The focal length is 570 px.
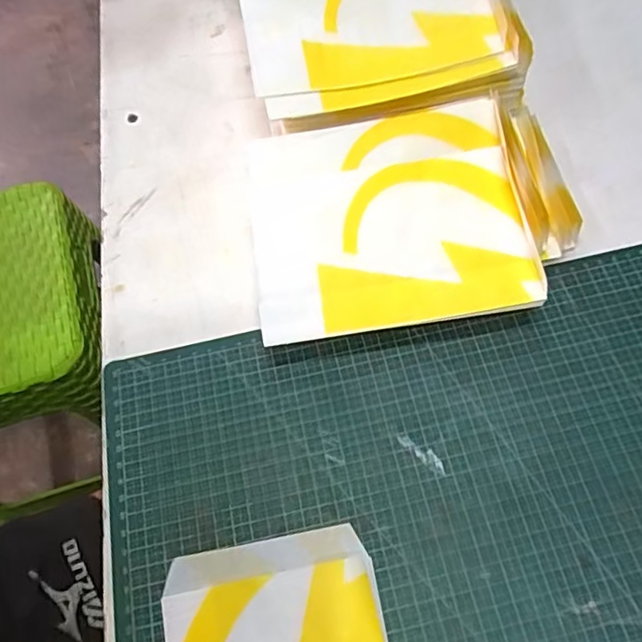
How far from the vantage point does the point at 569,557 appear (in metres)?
0.307

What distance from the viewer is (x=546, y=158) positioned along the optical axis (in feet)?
1.352

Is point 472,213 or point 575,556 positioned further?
point 472,213

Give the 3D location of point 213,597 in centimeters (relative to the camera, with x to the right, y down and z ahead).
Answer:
(-5.8, 14.8, 30.7)

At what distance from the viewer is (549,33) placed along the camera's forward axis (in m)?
0.487

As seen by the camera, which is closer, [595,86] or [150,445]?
[150,445]

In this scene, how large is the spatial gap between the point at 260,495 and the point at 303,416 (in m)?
0.053

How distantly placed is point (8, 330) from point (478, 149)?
1.752ft

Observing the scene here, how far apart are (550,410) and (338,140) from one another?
225mm

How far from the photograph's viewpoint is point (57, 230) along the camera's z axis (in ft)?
2.286

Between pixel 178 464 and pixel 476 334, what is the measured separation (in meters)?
0.205

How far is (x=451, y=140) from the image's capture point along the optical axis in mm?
389

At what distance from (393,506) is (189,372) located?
0.499ft

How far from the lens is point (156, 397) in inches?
14.34

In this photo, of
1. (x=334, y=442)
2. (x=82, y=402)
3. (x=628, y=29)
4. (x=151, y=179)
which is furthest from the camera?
(x=82, y=402)

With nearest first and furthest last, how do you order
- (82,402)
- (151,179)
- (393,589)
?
1. (393,589)
2. (151,179)
3. (82,402)

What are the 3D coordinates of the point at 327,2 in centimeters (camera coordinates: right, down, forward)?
(0.5, -23.7, 42.7)

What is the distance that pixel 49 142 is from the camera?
4.469ft

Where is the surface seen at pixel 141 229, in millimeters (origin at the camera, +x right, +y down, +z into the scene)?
(-136, -69, 432)

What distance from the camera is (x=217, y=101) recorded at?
484 mm

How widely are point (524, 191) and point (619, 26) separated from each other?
24.5 centimetres

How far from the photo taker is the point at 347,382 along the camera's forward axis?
14.26 inches

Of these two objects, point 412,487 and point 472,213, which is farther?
point 472,213
